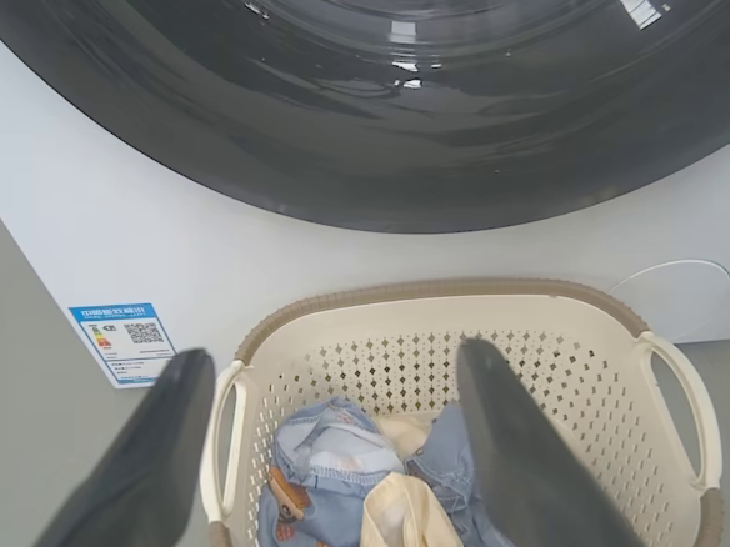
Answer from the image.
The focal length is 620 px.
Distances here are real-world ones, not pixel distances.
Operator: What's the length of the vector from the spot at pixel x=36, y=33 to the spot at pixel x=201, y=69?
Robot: 8 cm.
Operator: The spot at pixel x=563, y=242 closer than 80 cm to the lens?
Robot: Yes.
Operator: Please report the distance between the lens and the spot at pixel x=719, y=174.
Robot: 41 cm.
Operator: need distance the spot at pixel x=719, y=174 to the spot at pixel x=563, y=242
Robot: 11 cm.
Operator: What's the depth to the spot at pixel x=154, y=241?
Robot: 43 cm.
